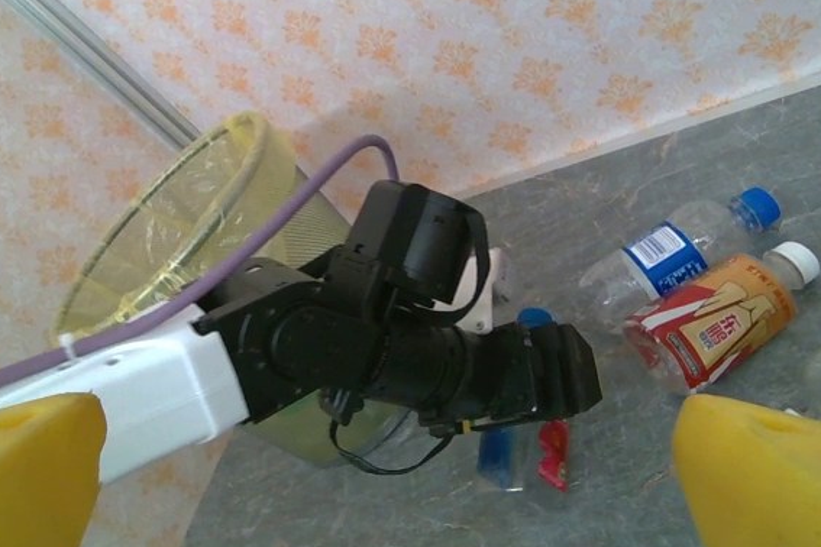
Q1. what's the forward distance to the white cap at (794, 251) from the fingertips along the tool axis
Roughly is fine.
A1. 27 centimetres or so.

Q2. Relative to the hand, does the white cap at (794, 251) fall on the left or right?
A2. From what I can see, right.

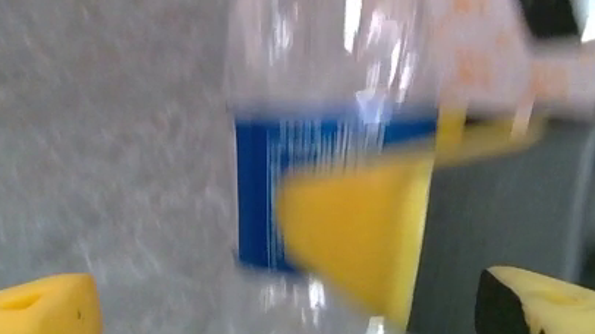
Q3. what's the forward distance to the bottle at (331, 73) from the fingertips along the tool axis
Roughly is fine.
A3. 6 centimetres or so.

Q4. Relative to the hand, does the bottle at (331, 73) fall on the left or right?
A4. From what I can see, right.

